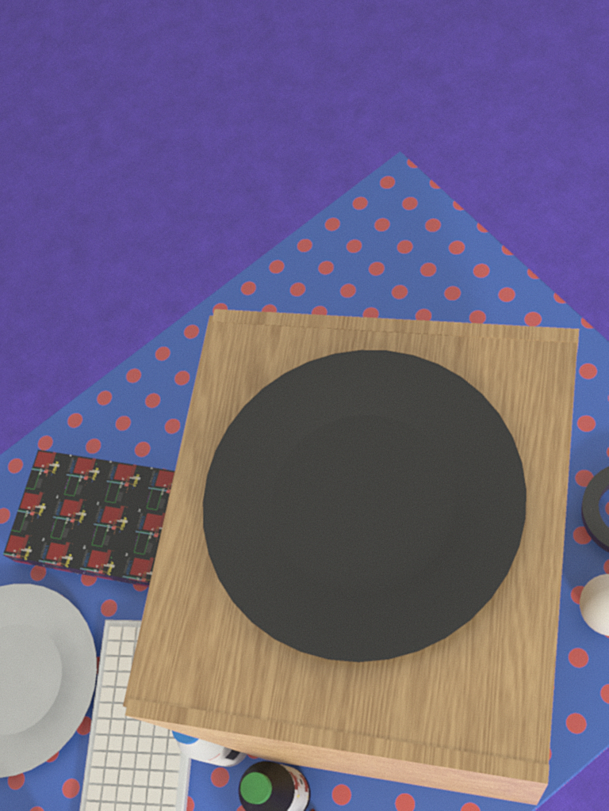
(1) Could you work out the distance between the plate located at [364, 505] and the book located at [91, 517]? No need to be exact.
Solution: It's about 0.63 m.
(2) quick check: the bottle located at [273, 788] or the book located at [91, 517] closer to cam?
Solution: The bottle is nearer.
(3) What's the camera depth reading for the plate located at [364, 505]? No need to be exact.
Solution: About 0.79 m from the camera.
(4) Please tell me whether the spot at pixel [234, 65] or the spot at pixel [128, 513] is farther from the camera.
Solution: The spot at pixel [234, 65] is farther.
